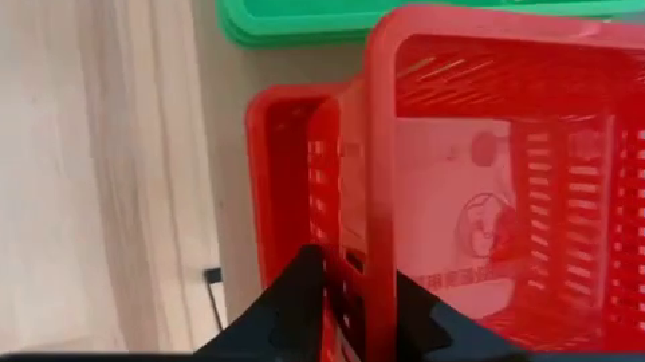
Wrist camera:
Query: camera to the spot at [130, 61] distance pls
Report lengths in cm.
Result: Close to 30.2 cm.
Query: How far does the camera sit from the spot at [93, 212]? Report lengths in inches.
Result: The spot at [93, 212] sits about 11.8 in away.
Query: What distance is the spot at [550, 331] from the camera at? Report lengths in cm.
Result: Maybe 18.1 cm.
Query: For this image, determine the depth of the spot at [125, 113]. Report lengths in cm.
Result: 30.3 cm from the camera.
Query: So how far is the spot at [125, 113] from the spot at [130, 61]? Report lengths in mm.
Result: Around 37 mm, point to point.
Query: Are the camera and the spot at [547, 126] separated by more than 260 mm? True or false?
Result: False
